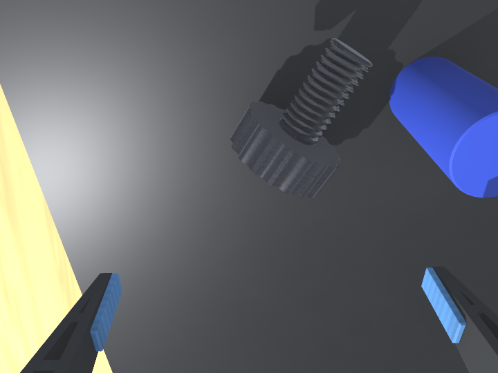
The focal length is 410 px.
Query: how much up/down does the arm need to go, in the tool frame, to face the bolt located at (296, 134) straight on
I need it in inches. Round it.
Result: Up by 1 inch.
Query: Determine, in the wrist camera frame, whether the TCP must shift up or down to point straight at the cylinder located at (451, 121).
Result: Up.
Query: Along the gripper's pointing direction, how far is the fingertip plane from the surface at (79, 180)? I need it in inches. Round it.
Result: 4 inches.
Query: How far ahead of your fingertips is the surface at (459, 237), counting only the way the gripper faces? I need it in inches. Round it.
Result: 4 inches.
Query: In order to align with the bolt located at (296, 134), should the arm translate left or right?
Result: Right.
Query: would 3 inches of forward travel leave the gripper short of the cylinder located at (451, 121)
Result: No.
